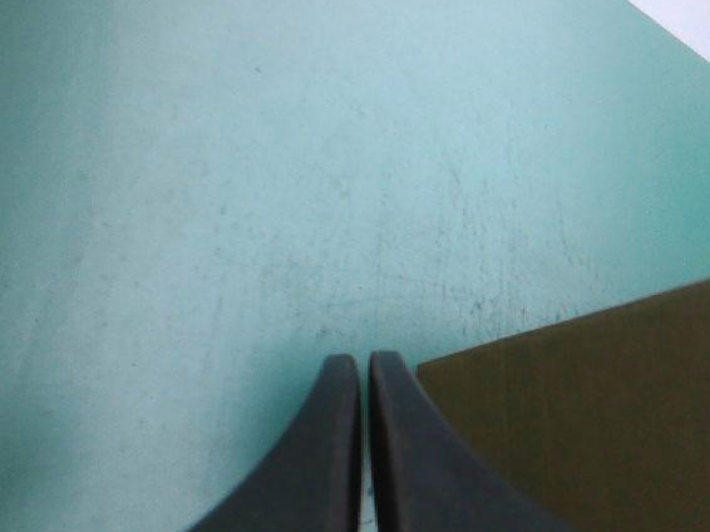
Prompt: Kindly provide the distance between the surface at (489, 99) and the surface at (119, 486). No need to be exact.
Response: 12in

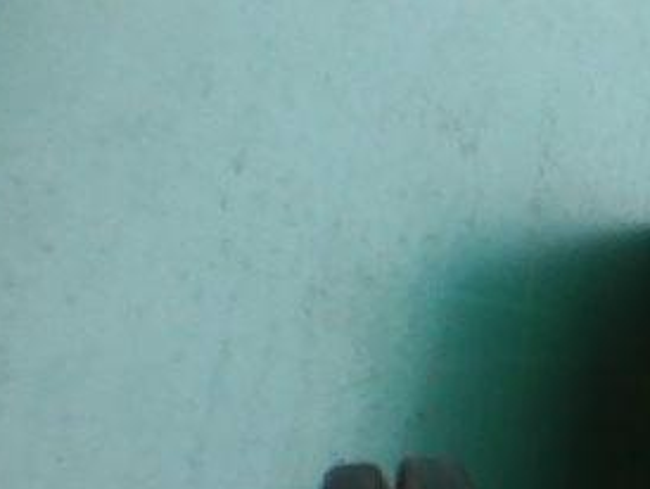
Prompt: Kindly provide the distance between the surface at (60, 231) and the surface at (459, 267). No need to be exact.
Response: 4in

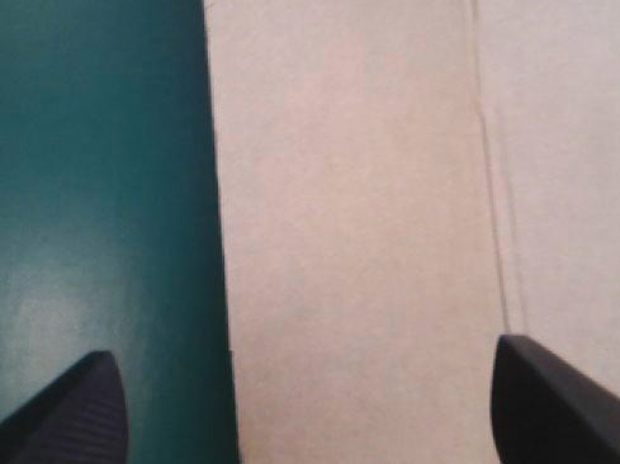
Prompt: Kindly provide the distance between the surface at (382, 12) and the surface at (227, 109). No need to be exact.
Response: 3in

